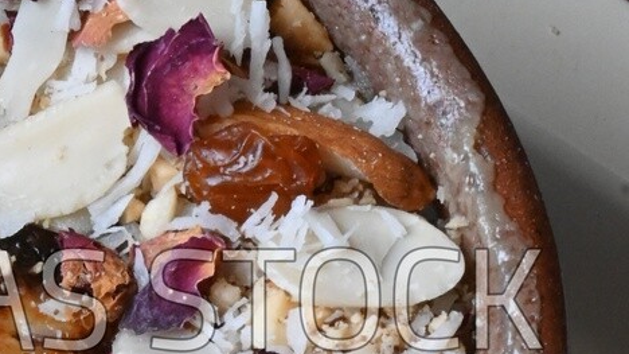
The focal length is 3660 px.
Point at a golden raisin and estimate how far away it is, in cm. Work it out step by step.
Pixel: (250, 167)
Edges: (186, 163), (325, 171)
Span in the image = sqrt((325 - 186)^2 + (171 - 163)^2) = 139 px
True span: about 1.5 cm
Depth = focal length * true span / span in the image = 3660 * 1.5 / 139 = 39.5 cm
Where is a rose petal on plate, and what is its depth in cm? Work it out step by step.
Pixel: (174, 81)
Edges: (153, 137), (198, 14)
Span in the image = sqrt((198 - 153)^2 + (137 - 14)^2) = 131 px
True span: about 1.4 cm
Depth = focal length * true span / span in the image = 3660 * 1.4 / 131 = 39.1 cm
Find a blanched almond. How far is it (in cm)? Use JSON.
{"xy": [36, 166], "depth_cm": 38.9}
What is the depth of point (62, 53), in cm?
39.5
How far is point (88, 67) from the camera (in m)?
0.394
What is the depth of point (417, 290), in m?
0.383
